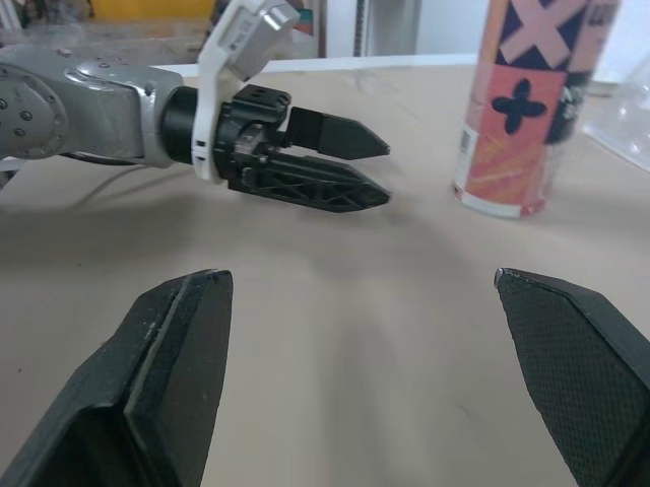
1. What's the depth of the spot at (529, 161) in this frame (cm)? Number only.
24.2
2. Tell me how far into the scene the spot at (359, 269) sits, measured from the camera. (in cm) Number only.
22.0
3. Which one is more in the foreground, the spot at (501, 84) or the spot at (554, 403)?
spot at (554, 403)
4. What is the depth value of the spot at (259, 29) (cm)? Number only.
20.0
